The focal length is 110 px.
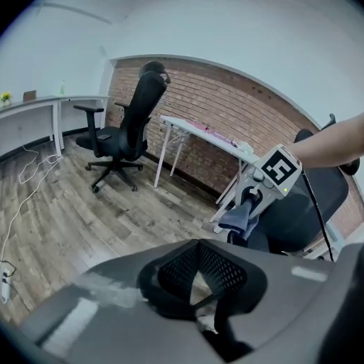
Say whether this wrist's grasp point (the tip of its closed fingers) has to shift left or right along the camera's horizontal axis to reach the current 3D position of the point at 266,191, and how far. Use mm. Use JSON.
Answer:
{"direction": "right", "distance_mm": 169}

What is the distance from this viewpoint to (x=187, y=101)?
1076 millimetres

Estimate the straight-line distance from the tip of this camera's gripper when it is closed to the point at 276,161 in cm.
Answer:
18.9

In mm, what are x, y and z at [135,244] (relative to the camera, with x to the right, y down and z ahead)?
(-341, 438, 678)

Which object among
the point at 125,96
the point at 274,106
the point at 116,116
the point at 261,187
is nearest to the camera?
the point at 261,187

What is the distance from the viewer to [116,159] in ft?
3.382

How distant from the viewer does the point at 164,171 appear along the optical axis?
4.896 ft

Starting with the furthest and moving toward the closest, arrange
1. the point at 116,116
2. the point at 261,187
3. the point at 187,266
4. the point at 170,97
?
the point at 116,116 > the point at 170,97 > the point at 261,187 > the point at 187,266

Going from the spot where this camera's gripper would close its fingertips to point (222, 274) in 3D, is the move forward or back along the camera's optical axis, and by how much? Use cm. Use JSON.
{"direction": "back", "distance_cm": 4.2}

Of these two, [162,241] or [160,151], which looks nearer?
[162,241]

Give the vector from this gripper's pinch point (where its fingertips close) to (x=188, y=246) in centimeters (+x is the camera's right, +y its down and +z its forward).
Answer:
(-1.6, 0.2, -1.6)

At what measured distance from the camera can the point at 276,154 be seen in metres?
0.152

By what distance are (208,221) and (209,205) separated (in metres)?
0.234

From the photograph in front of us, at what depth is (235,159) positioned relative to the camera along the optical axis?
110.3 centimetres

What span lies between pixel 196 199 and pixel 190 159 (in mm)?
511

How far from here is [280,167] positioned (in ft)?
0.495

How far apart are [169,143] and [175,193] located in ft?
1.796

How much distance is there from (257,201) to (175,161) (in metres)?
1.156

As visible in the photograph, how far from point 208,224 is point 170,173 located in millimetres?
792

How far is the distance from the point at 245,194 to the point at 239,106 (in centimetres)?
109.3

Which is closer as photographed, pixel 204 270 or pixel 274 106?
pixel 204 270

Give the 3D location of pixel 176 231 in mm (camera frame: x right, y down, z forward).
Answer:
(-51, 418, 858)

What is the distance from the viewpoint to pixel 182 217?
3.247ft

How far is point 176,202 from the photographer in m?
1.116

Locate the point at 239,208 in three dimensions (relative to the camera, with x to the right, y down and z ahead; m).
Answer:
(0.146, 0.069, 0.246)

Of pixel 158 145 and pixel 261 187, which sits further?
pixel 158 145

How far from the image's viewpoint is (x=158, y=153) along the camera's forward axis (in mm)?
1538
